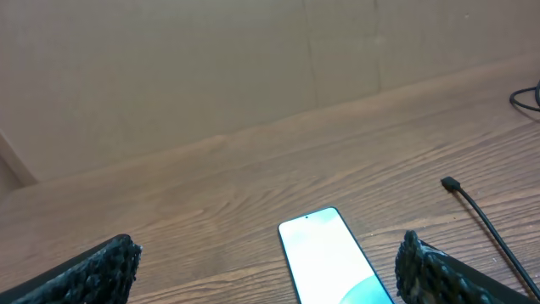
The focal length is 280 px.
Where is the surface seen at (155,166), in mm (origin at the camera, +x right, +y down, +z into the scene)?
(-236, 31, 570)

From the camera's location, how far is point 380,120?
1.680 feet

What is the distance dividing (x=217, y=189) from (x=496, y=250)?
35.1 cm

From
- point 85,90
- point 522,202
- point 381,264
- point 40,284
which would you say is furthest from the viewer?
point 85,90

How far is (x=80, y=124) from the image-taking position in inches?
23.12

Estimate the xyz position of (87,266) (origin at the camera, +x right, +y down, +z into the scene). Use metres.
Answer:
(-0.048, 0.030, 0.073)

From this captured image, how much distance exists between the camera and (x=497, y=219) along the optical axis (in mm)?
277

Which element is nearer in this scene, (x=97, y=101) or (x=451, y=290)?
(x=451, y=290)

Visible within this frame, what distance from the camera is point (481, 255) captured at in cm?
25.0

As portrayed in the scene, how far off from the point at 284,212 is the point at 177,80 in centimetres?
37.3

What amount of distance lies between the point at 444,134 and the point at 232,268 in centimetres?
37.1

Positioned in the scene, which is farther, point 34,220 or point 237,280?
point 34,220

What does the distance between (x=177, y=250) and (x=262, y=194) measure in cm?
13.6

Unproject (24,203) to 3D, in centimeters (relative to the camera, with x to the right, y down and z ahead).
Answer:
(-51.2, 10.7, 57.0)

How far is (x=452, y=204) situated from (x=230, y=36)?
18.43 inches

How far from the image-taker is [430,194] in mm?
328

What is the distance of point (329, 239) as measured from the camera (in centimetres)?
29.5

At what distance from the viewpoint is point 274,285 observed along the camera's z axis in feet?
0.900

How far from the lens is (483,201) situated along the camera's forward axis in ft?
0.983

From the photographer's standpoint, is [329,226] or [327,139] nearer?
[329,226]

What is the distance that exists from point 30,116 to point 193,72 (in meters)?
0.352

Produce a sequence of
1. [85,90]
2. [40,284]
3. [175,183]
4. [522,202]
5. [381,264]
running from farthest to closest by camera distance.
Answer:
[85,90]
[175,183]
[522,202]
[381,264]
[40,284]

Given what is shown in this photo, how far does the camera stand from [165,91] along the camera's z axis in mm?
577
